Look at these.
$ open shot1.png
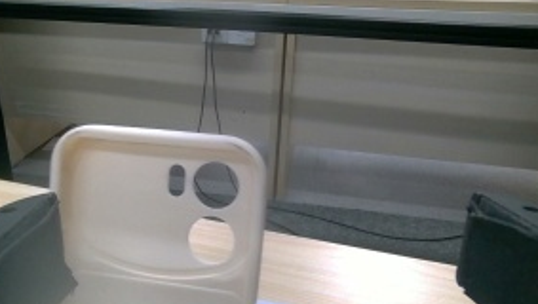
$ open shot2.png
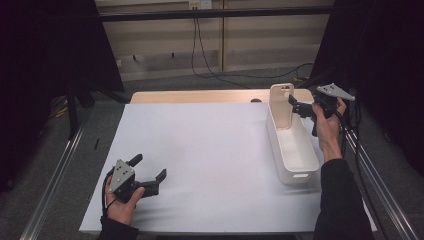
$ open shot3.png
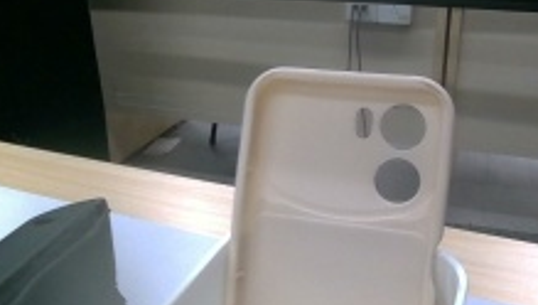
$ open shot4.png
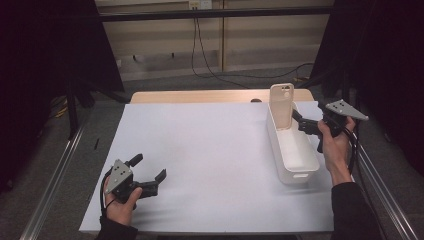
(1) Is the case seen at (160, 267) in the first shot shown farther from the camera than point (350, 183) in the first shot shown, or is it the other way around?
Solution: Point (350, 183) in the first shot shown.
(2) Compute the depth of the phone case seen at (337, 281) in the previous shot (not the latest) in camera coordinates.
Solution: Approximately 21 cm.
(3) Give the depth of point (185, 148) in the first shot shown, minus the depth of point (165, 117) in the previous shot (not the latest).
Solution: -165 cm.
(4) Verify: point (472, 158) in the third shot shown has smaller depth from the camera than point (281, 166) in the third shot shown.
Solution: No.
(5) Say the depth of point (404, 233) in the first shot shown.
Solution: Approximately 149 cm.
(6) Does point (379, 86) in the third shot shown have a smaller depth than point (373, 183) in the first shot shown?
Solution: Yes.
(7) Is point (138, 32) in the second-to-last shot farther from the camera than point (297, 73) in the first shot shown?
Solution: Yes.
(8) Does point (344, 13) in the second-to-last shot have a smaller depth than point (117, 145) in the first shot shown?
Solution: No.
